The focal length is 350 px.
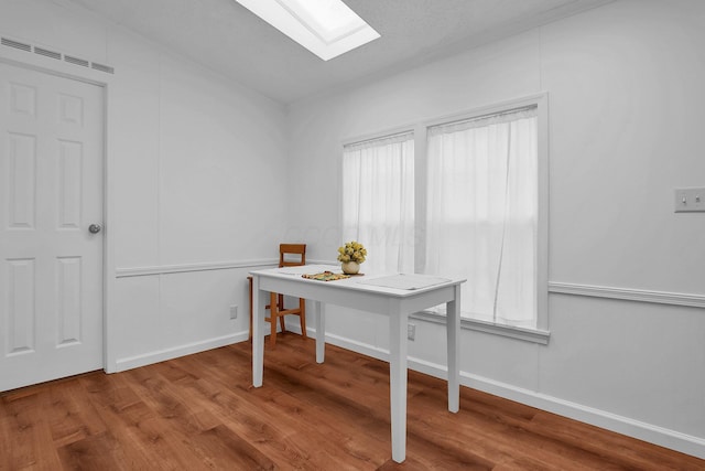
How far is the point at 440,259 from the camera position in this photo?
8.71 feet

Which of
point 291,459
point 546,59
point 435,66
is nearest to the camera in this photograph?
point 291,459

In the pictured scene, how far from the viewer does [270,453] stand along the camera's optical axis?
1704mm

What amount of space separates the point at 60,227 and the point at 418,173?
105 inches

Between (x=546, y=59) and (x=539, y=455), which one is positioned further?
(x=546, y=59)

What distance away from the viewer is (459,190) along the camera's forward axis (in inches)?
99.5

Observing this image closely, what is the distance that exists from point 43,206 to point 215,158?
1.31 m

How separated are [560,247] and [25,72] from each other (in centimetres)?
365

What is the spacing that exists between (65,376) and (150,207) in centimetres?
136

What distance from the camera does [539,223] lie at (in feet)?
7.10

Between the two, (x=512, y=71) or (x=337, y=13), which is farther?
(x=337, y=13)

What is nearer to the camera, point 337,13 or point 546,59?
point 546,59

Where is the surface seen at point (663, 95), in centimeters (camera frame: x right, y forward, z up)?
(161, 179, 73)

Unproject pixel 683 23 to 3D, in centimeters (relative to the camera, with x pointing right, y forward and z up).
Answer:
(167, 174, 107)

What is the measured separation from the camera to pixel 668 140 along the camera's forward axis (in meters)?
1.78

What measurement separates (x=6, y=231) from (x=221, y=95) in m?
1.95

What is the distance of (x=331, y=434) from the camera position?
188 cm

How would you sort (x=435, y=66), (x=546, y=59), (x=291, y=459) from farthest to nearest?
(x=435, y=66), (x=546, y=59), (x=291, y=459)

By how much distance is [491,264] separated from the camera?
2.39 meters

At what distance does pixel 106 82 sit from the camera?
2594 millimetres

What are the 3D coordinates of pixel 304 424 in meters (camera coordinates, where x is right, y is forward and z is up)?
(-0.27, 1.98, -1.08)

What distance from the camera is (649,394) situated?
1.83m

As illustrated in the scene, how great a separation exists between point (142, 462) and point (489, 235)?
2341 mm
